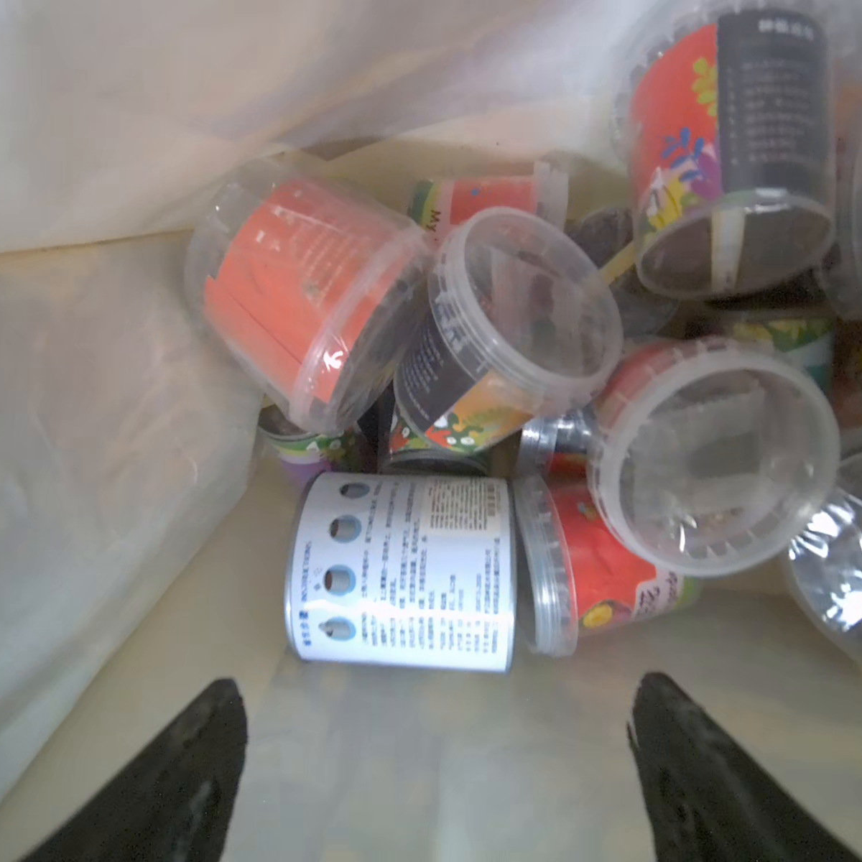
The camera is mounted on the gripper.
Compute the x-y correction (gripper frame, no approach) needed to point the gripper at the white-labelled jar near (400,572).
The alignment correction needed for the white-labelled jar near (400,572) in the gripper frame is 1.5 centimetres to the left and 3.3 centimetres down.
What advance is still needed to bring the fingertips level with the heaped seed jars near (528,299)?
The approach-axis offset between the TCP and the heaped seed jars near (528,299) is 9.8 centimetres.
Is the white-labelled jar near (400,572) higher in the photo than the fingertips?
Yes.
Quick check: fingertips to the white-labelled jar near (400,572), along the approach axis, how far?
For the fingertips to be even with the white-labelled jar near (400,572), the arm must advance 7.1 centimetres.
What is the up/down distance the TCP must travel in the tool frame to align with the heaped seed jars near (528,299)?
In the end effector frame, the vertical misalignment between the approach axis and the heaped seed jars near (528,299) is 5.2 centimetres up.
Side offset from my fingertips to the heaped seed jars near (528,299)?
The left-right offset of the heaped seed jars near (528,299) with respect to the end effector is 2.8 centimetres to the right.
